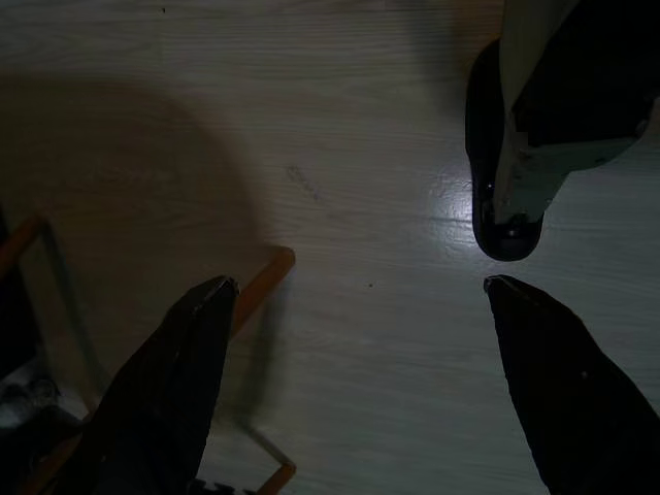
is the spot at [447, 109] further away than 7 inches from cam
Return a boolean.
true
Kindly provide the distance between the spot at [461, 253] and the spot at [296, 268]. [inches] Roughly is fine.
8
Camera-to-spot at [461, 253] range? [inches] Roughly is fine.
19
